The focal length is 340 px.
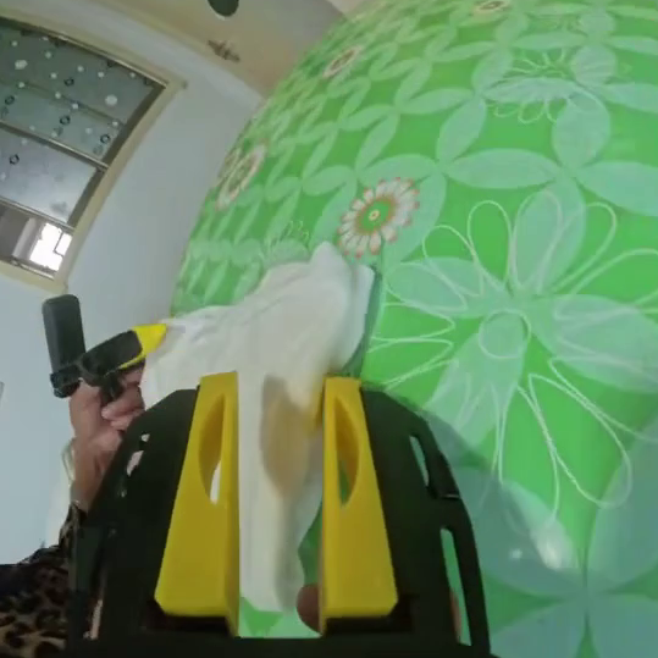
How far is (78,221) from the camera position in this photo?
1365 millimetres

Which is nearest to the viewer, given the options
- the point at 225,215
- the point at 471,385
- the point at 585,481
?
the point at 585,481

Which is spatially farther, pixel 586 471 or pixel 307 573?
pixel 307 573

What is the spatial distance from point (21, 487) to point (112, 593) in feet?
6.396

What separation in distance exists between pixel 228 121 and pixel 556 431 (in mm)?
2153

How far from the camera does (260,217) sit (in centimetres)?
32.7

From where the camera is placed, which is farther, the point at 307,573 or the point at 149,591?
the point at 307,573

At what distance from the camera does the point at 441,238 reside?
0.533ft

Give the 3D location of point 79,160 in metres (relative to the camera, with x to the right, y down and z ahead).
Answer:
(-1.159, -0.926, 1.359)

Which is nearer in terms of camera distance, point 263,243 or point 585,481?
point 585,481

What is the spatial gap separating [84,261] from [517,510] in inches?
69.97

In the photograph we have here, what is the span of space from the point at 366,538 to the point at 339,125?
1.085 feet

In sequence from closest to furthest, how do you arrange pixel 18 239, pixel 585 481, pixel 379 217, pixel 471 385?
pixel 585 481 < pixel 471 385 < pixel 379 217 < pixel 18 239

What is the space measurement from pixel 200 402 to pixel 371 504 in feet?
0.195

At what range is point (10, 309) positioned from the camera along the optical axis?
115.1 cm

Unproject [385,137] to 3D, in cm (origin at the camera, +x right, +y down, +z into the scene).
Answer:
(4.3, -14.0, 23.7)

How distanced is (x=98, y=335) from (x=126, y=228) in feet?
1.738

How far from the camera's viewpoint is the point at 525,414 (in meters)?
0.104

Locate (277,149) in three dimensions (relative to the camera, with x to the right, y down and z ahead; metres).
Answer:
(-0.053, -0.215, 0.387)

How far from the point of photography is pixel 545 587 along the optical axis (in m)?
0.072

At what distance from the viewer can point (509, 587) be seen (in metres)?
0.078

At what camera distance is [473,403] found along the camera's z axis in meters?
0.118

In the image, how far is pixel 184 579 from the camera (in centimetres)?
4.9
